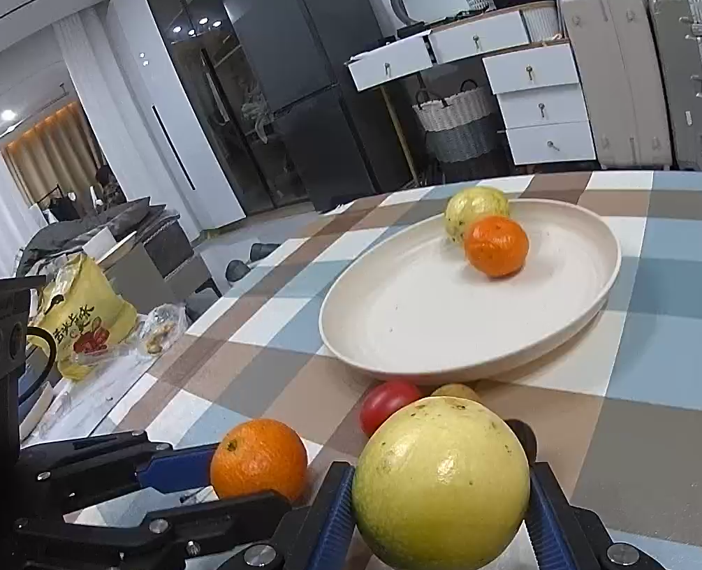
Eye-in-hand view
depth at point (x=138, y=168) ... 350.2 centimeters
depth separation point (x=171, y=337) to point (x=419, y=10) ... 119.6 centimeters
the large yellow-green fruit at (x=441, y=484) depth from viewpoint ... 8.6 centimeters
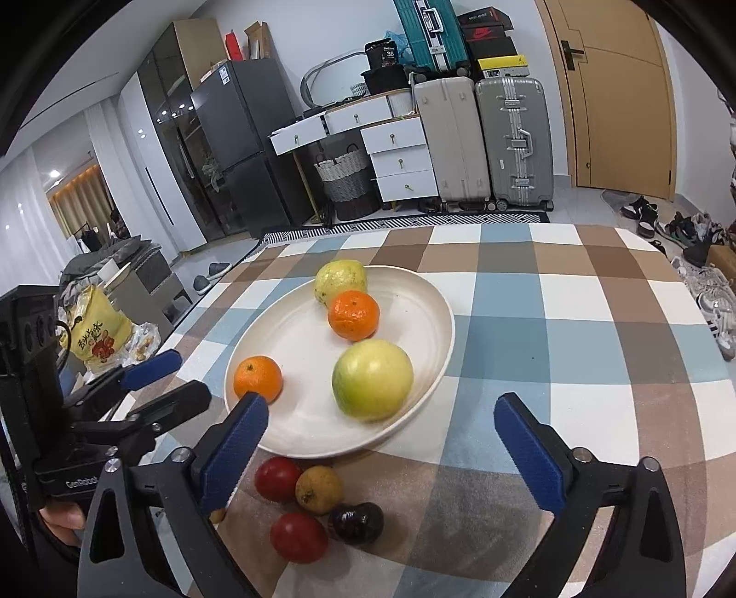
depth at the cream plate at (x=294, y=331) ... 30.2 centimeters
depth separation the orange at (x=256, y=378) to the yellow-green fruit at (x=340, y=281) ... 5.6 centimeters
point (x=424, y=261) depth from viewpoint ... 34.5 centimeters
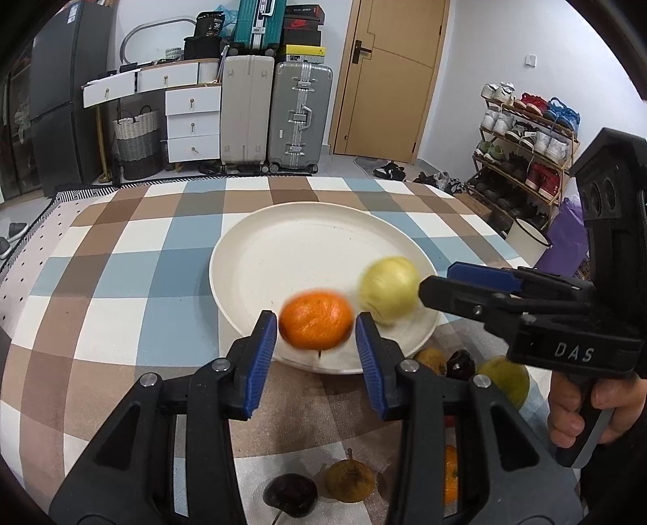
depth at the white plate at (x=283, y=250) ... 27.1 centimeters
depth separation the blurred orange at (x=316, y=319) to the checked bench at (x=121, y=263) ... 10.4 centimeters
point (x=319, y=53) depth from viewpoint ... 127.3 centimeters
